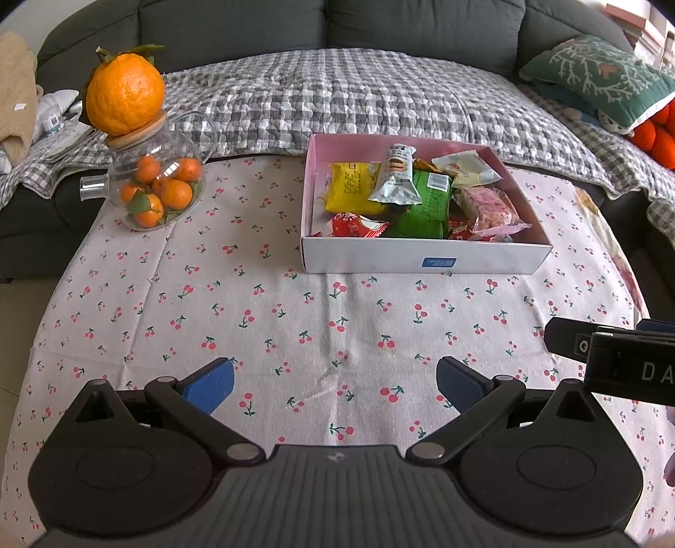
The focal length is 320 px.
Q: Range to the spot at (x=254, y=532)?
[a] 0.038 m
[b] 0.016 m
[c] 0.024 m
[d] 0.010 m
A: [a]
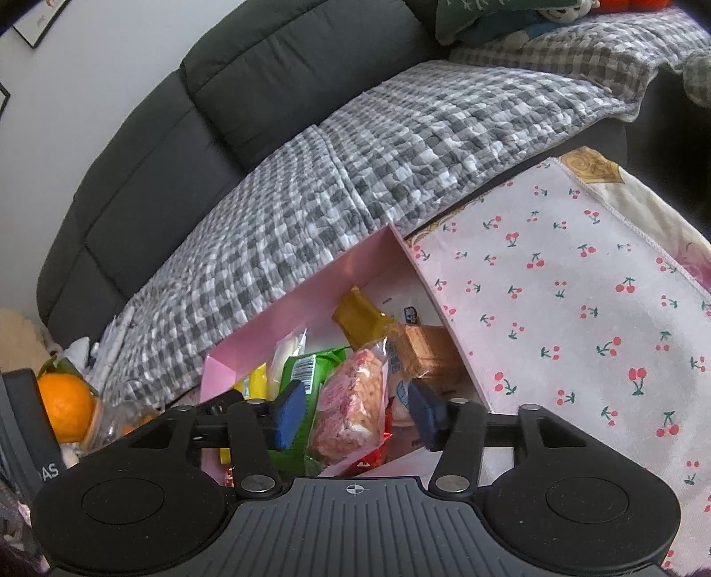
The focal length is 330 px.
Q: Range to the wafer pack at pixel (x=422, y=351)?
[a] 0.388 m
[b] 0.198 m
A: [b]
